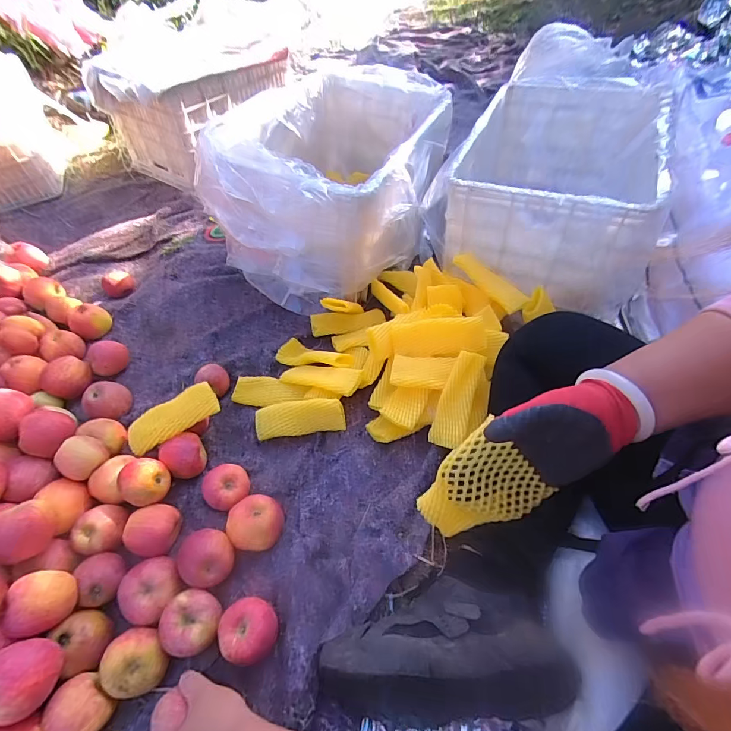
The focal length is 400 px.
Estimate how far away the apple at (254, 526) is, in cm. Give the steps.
Endpoints: (225, 523), (284, 523)
Real span ≈ 8.5 cm
Span in the image = 284 - 225 = 59 px
Depth = focal length × real span / span in the image = 400 × 8.5 / 59 = 57.6 cm
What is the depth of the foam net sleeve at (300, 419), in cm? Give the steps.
Endpoints: (254, 423), (344, 412)
Real span ≈ 15.2 cm
Span in the image = √((344 - 254)² + (423 - 412)²) = 91 px
Depth = focal length × real span / span in the image = 400 × 15.2 / 91 = 66.8 cm
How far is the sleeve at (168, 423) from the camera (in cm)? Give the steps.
Endpoints: (127, 443), (215, 393)
Real span ≈ 16.0 cm
Span in the image = √((215 - 127)² + (443 - 393)²) = 101 px
Depth = focal length × real span / span in the image = 400 × 16.0 / 101 = 63.4 cm
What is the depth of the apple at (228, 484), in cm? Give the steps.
Endpoints: (201, 487), (250, 487)
Real span ≈ 7.6 cm
Span in the image = 250 - 201 = 49 px
Depth = focal length × real span / span in the image = 400 × 7.6 / 49 = 62.0 cm
